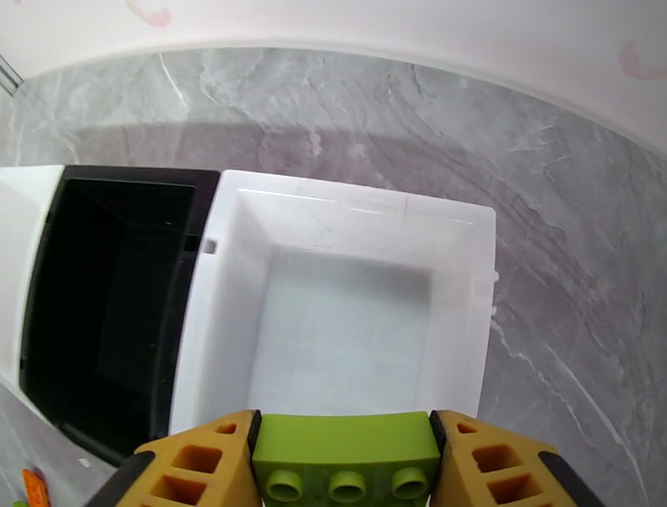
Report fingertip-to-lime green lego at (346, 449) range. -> approx. 0.7 inches
